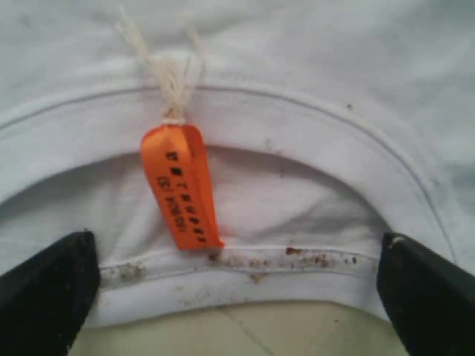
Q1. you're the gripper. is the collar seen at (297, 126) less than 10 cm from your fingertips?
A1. Yes.

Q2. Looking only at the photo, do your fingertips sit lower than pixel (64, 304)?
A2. No.

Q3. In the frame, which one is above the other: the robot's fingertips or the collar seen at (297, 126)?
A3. The collar seen at (297, 126).

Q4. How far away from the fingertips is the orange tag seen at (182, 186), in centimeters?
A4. 3.5

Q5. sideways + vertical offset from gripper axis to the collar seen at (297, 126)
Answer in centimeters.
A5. right 1.8; up 4.1

